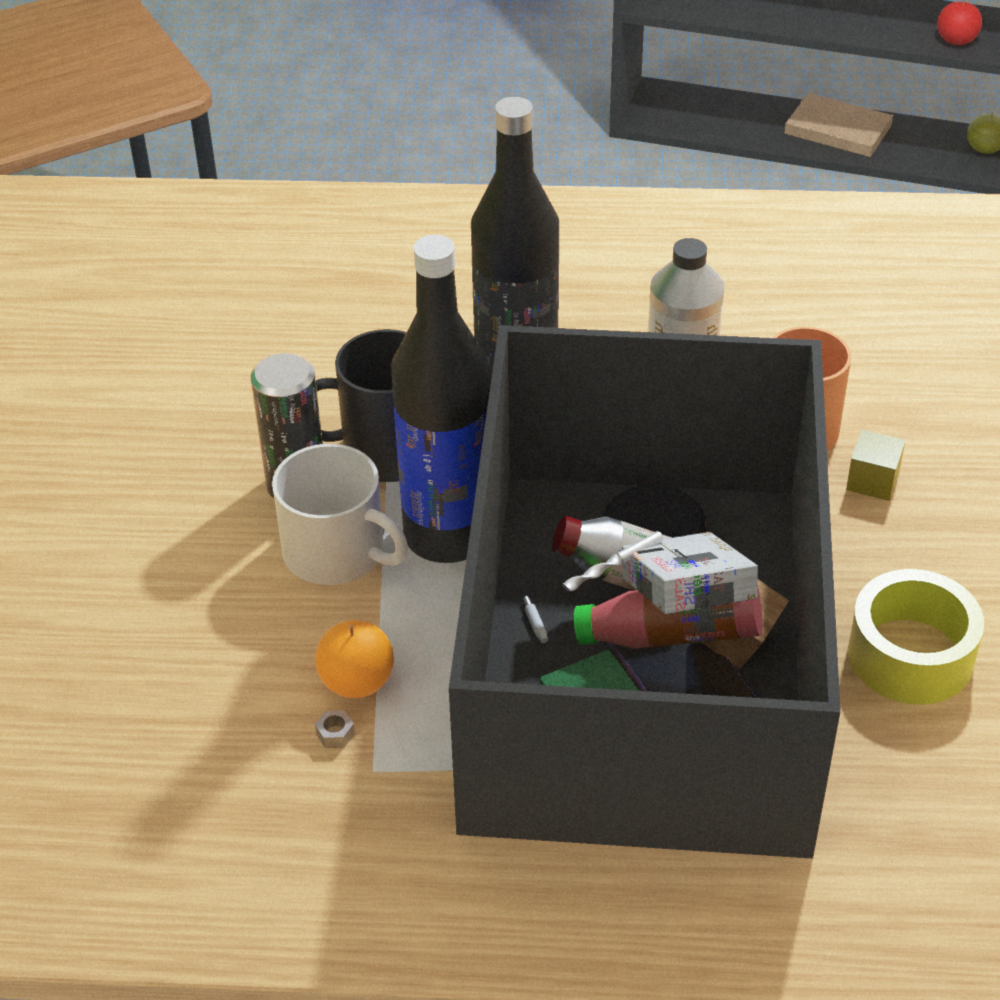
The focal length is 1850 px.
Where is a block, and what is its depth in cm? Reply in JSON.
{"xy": [875, 465], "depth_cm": 157.2}
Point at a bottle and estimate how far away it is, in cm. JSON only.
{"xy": [514, 238], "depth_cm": 154.4}
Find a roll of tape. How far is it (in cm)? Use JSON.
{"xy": [926, 607], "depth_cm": 148.2}
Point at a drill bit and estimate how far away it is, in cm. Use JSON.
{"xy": [614, 560], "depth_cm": 138.0}
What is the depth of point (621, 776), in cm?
128.8
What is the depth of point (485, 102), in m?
3.63
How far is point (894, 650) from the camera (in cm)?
141.3
